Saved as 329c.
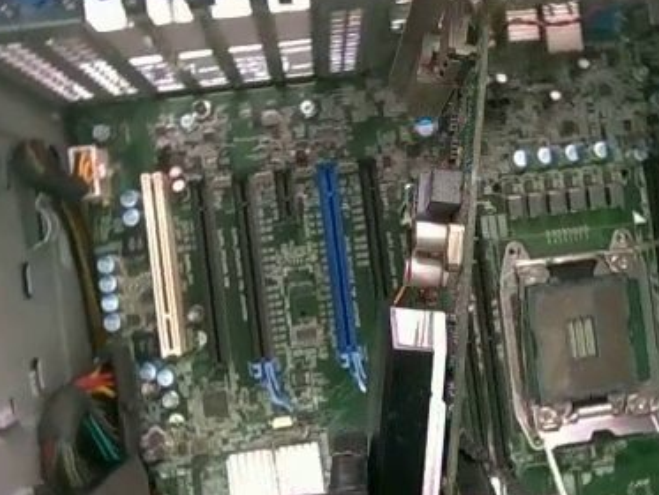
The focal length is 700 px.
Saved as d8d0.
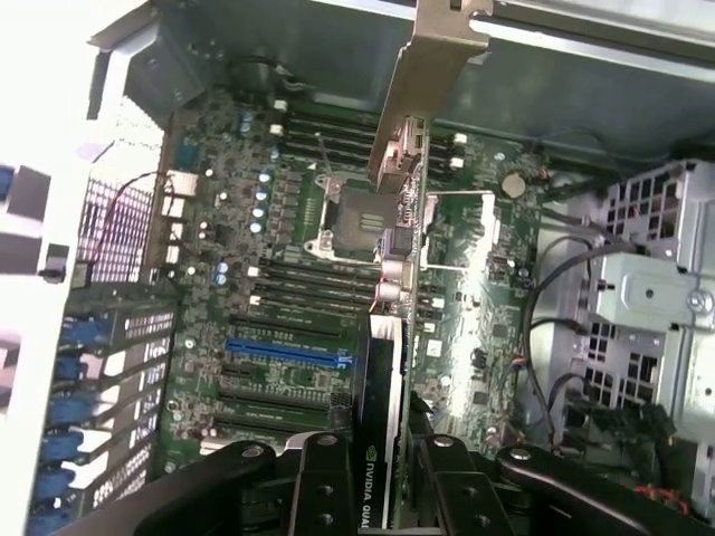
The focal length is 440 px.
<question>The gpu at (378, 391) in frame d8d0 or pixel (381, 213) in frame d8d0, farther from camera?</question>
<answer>Pixel (381, 213) in frame d8d0.</answer>
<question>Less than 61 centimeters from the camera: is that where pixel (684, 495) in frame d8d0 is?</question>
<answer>Yes.</answer>
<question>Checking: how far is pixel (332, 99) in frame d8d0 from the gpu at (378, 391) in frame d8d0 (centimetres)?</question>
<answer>29.1 centimeters.</answer>
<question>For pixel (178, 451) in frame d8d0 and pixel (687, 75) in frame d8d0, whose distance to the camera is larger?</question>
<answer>Pixel (178, 451) in frame d8d0.</answer>
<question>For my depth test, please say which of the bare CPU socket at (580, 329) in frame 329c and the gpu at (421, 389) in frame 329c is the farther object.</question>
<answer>The bare CPU socket.</answer>
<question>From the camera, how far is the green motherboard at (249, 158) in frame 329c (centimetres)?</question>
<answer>34.3 centimeters.</answer>
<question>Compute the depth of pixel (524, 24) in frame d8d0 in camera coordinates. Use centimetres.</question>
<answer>22.3 centimeters.</answer>
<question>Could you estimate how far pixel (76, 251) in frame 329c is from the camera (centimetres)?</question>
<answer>33.5 centimeters.</answer>
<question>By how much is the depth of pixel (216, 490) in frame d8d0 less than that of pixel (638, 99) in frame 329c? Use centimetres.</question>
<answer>25.7 centimeters.</answer>
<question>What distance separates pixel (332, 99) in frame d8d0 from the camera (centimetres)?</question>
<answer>35.8 centimeters.</answer>
